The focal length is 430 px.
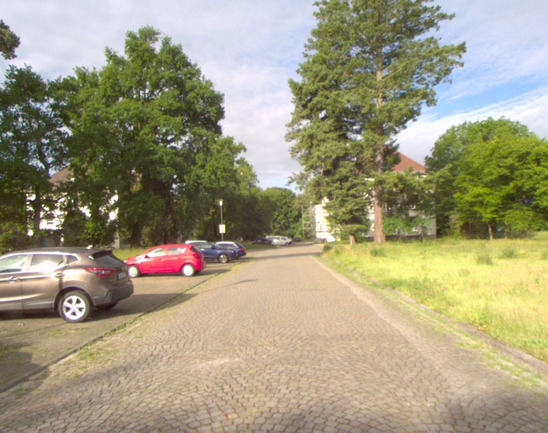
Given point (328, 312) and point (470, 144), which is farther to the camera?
point (470, 144)

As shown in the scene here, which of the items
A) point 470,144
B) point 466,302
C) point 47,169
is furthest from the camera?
point 470,144

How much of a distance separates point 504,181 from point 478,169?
3.00m

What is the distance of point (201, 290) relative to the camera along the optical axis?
48.3 ft

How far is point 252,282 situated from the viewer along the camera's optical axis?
16.0m

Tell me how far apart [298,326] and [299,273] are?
1052 centimetres

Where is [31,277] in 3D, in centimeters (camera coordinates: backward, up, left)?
(-884, -129, 505)

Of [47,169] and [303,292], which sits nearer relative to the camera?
[303,292]

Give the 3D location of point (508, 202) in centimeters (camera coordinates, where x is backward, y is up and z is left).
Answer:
(-4645, 146, -2563)

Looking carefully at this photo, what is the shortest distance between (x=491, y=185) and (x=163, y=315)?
1770 inches

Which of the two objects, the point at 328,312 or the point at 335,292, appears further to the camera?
the point at 335,292

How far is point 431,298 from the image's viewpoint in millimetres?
9315

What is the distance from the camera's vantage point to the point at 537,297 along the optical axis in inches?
370

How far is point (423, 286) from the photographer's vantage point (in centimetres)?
1034

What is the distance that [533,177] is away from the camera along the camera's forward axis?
4010 centimetres

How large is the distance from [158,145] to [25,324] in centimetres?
4072

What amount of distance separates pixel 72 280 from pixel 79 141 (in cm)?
3234

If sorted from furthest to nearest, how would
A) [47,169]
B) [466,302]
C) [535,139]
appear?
[535,139]
[47,169]
[466,302]

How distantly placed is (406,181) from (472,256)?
46.9 feet

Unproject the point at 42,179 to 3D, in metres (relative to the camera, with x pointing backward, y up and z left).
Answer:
(-34.34, 2.84, 18.47)

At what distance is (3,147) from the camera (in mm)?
37112

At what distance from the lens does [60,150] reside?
41.9 m

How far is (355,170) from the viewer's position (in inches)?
1662
